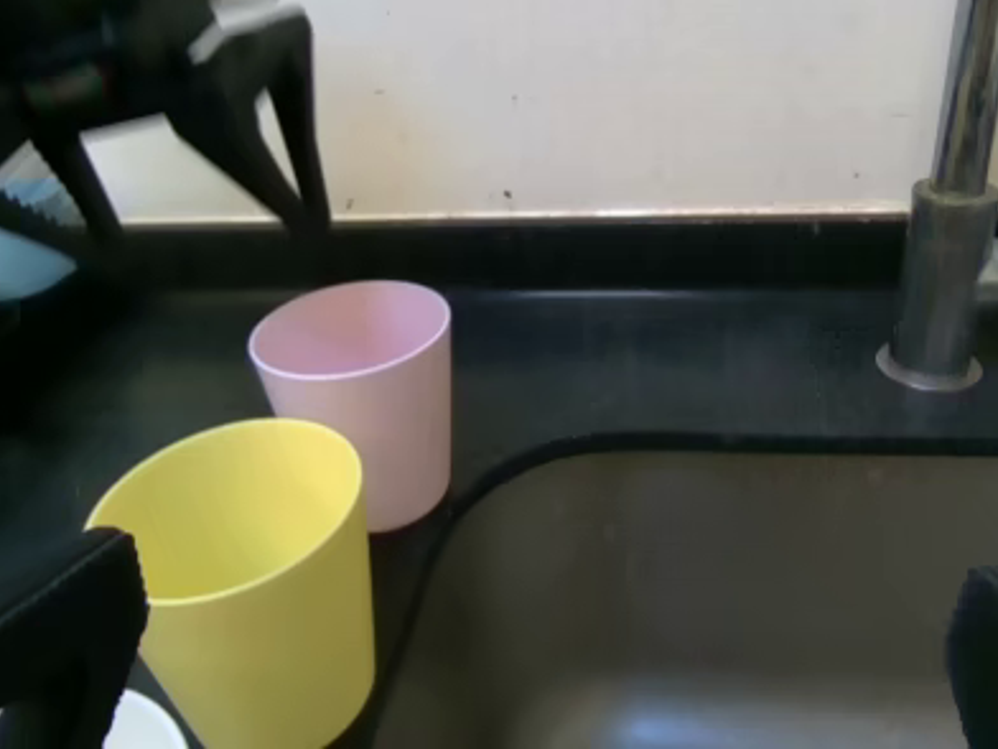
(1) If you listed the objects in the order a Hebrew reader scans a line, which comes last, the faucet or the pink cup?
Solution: the pink cup
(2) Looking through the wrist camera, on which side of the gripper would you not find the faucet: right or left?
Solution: left
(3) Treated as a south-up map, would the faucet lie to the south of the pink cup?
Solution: yes
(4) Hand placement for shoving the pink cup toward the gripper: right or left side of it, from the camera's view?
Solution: left
